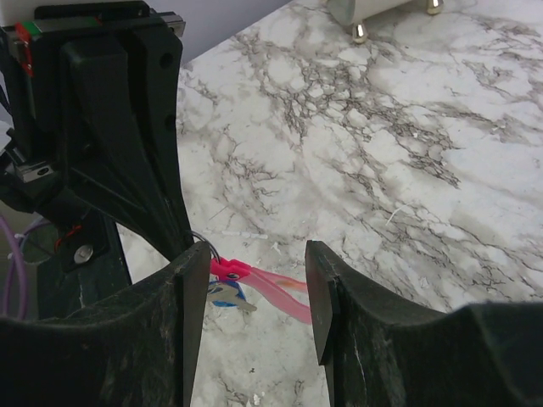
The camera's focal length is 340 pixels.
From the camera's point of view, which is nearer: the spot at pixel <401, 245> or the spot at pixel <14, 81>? the spot at pixel <14, 81>
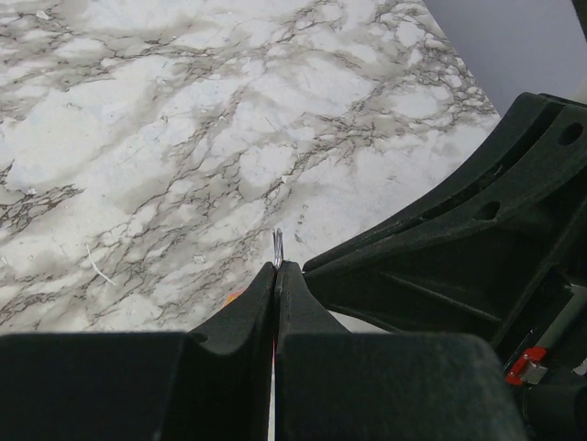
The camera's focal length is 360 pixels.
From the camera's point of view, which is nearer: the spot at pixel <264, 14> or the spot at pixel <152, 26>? the spot at pixel <152, 26>
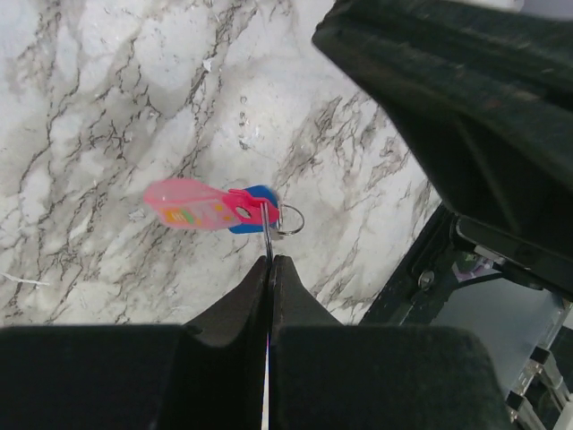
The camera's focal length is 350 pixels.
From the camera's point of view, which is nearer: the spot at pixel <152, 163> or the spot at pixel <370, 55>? the spot at pixel <370, 55>
